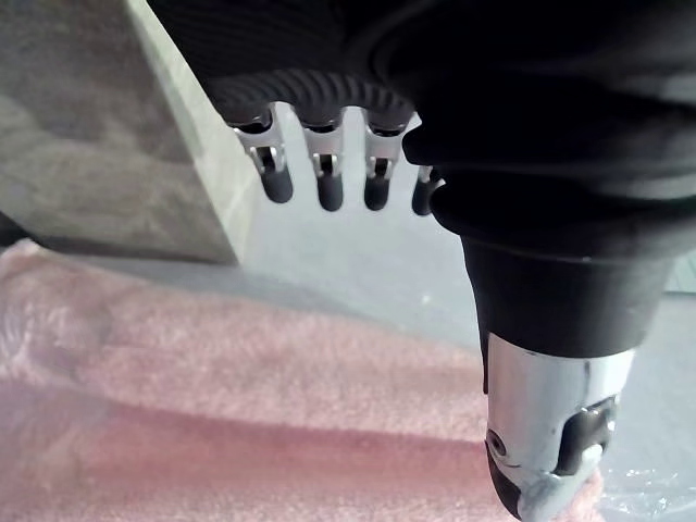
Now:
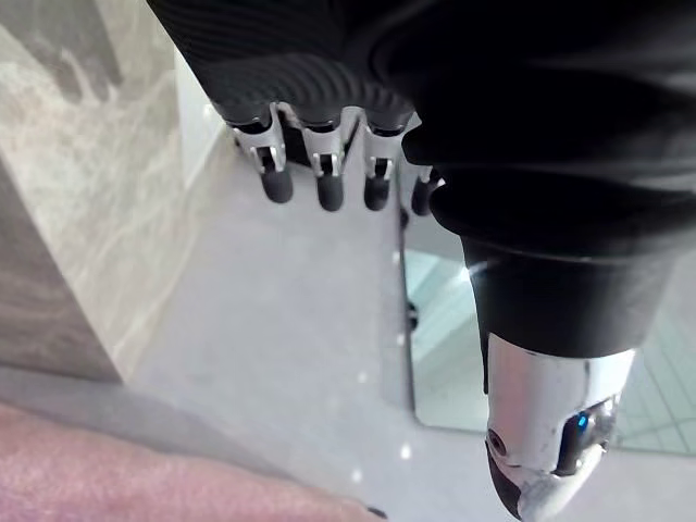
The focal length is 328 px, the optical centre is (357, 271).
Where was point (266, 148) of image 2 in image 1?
on the gripper
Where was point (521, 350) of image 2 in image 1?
on the gripper
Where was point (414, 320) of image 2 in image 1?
hidden
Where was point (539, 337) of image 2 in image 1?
on the gripper
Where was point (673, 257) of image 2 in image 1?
on the gripper
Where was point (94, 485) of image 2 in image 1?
[242, 341]
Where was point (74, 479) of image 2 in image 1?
[220, 336]
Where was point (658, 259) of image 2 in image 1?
on the gripper
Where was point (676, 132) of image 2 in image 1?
on the gripper
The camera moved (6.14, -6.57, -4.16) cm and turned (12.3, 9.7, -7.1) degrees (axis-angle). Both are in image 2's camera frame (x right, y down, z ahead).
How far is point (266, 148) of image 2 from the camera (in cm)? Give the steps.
Match in image 1: it moves with the camera, so can't triangulate
Depth ≈ 14.7 cm
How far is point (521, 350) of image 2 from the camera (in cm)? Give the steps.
Match in image 1: it moves with the camera, so can't triangulate
Depth ≈ 6.7 cm
